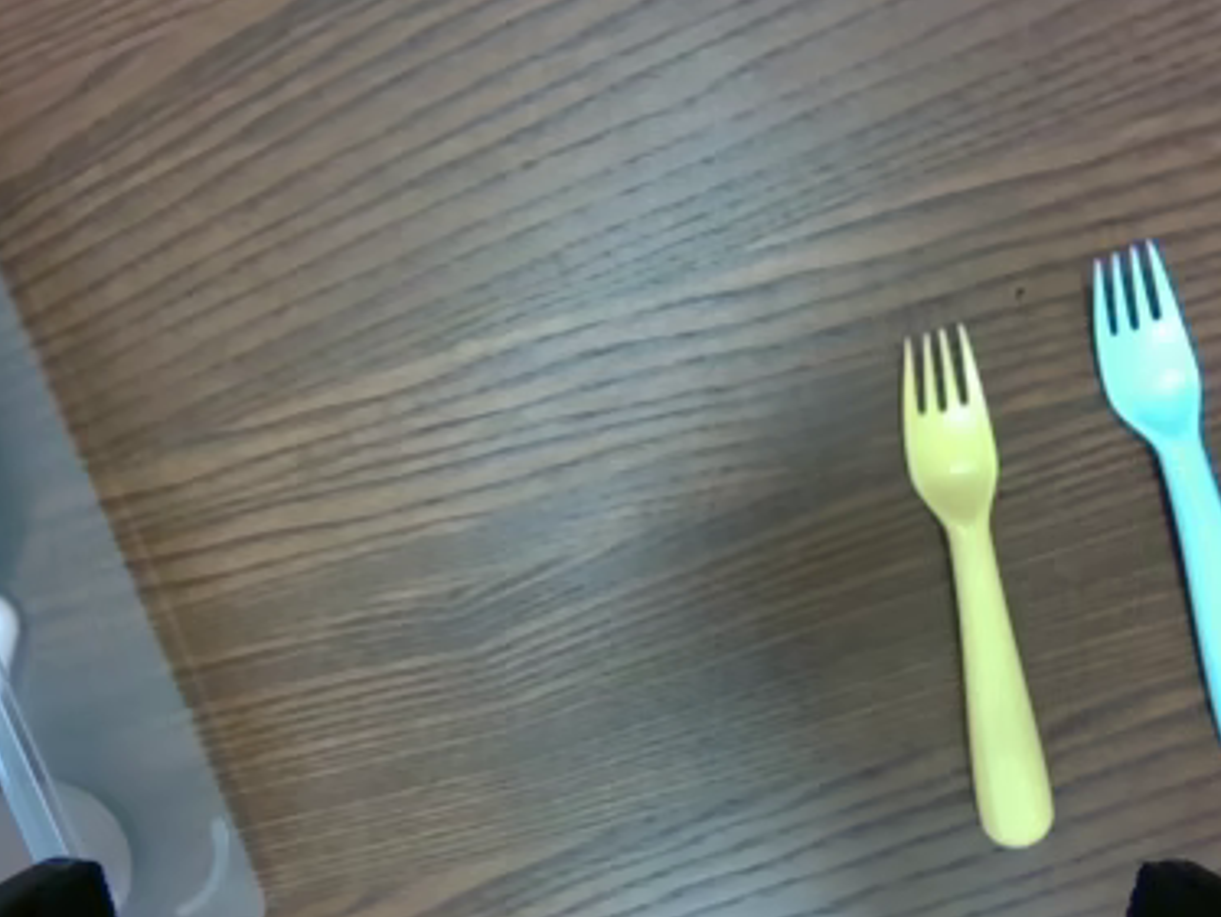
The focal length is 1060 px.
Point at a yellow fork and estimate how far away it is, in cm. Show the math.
Location: (948, 429)
Endpoints: (927, 336), (1029, 842)
Apparent size = sqrt((1029 - 927)**2 + (842 - 336)**2) = 516 px
Real size ~ 15.7 cm
Distance from the camera = focal length * real size / apparent size = 1060 * 15.7 / 516 = 32.3 cm
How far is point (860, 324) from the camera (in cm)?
31.5
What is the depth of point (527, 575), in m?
0.339
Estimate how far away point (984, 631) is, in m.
0.314
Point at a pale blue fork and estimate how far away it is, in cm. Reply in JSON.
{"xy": [1144, 337], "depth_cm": 29.8}
